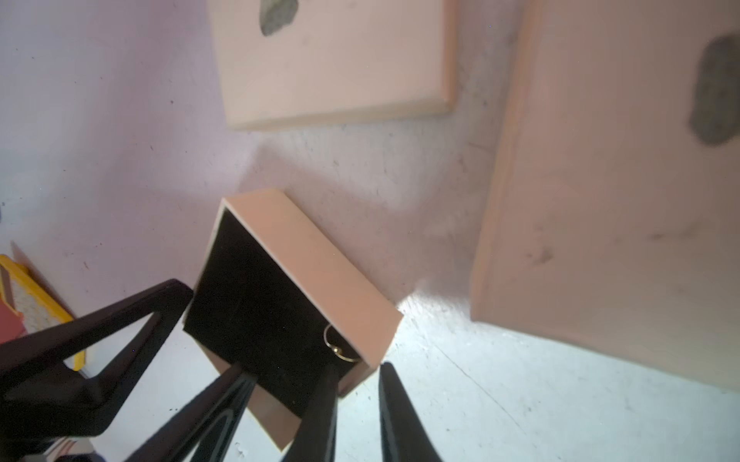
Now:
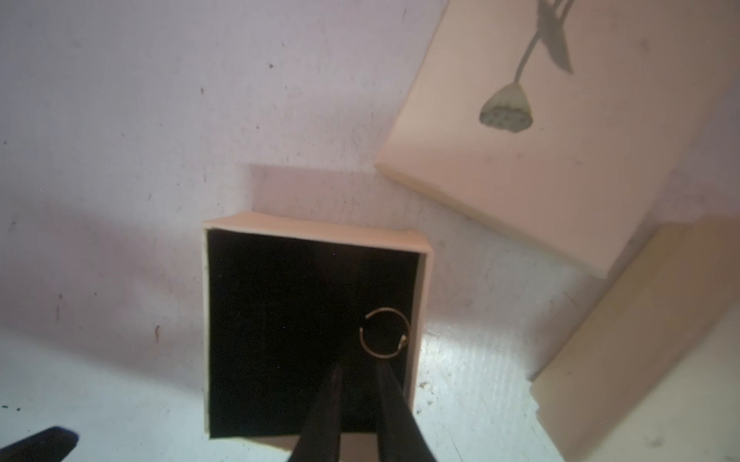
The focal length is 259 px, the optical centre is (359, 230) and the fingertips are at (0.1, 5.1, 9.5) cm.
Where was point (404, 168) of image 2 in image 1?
[242, 117]
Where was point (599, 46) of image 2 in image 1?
out of view
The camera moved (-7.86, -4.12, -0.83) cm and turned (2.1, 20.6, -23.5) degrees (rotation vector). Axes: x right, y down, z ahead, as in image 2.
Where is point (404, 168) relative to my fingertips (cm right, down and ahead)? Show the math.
Match in image 1: (242, 117)
Lens distortion: small
Corrected for the turn = (242, 117) rotated by (-2.1, -20.6, 23.5) degrees = (182, 38)
Disparity in x = 182 − 404 = -222 px
Pixels from centre = 182 − 359 = -177 px
Depth = (focal length × move right − pixels from centre × move ahead) ÷ disparity = (259 × (-7.86) − (-177) × (-0.83)) ÷ (-222) = (-2035.74 − 146.91) ÷ (-222) = -2182.65 ÷ (-222) = 9.8 cm
Right of the camera ≈ 1.7 cm
Down from the camera ≈ -2.2 cm
Offset = (right, down, depth) − fingertips = (1.7, -2.2, 9.8) − (0.1, 5.1, 9.5) = (1.6, -7.3, 0.3) cm
Between the fingers? no
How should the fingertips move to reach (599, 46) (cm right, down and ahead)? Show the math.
Match in image 1: out of view, so can't triangulate
Depth by eye ≈ 8.4 cm
Right of the camera ≈ 7.8 cm
Down from the camera ≈ -5.6 cm
Offset = (right, down, depth) − fingertips = (7.8, -5.6, 8.4) − (0.1, 5.1, 9.5) = (7.7, -10.7, -1.1) cm
Between the fingers? no
